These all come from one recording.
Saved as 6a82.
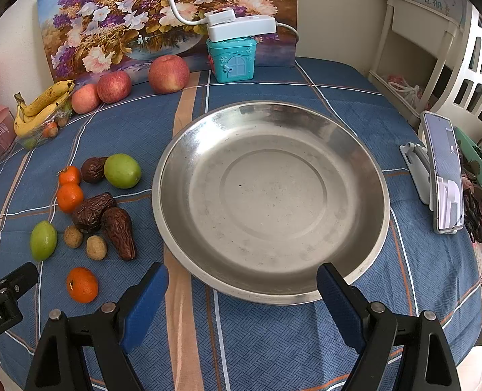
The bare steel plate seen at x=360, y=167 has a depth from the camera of 203 millimetres.
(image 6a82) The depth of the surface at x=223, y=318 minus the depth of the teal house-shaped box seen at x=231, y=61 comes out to -158 millimetres.
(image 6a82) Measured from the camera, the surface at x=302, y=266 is 166 millimetres away.
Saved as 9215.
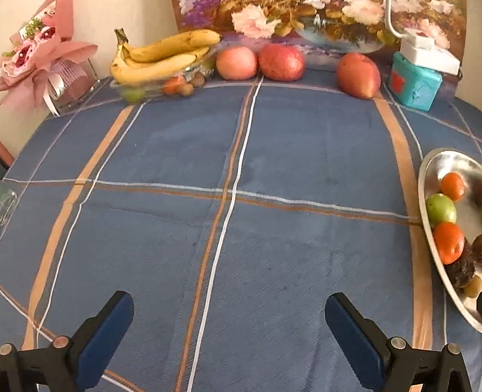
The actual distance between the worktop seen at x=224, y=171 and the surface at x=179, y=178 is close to 51 millimetres.
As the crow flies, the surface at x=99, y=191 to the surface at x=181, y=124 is 145 millimetres.
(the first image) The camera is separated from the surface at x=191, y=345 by 131 millimetres.
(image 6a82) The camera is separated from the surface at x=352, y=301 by 68 millimetres.
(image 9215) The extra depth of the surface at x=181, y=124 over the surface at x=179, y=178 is 57 millimetres.
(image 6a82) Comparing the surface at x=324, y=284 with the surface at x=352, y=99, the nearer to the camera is the surface at x=324, y=284.
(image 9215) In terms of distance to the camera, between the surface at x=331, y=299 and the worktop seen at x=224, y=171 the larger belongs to the worktop seen at x=224, y=171.
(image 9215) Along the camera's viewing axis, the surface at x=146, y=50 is 331 millimetres out.
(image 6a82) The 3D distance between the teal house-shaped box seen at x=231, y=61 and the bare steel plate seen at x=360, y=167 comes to 269 millimetres.
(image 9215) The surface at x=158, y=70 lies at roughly 320 millimetres from the camera.
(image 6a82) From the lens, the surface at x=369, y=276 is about 156 millimetres away.
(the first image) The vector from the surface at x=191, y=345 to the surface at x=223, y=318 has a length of 37 millimetres.
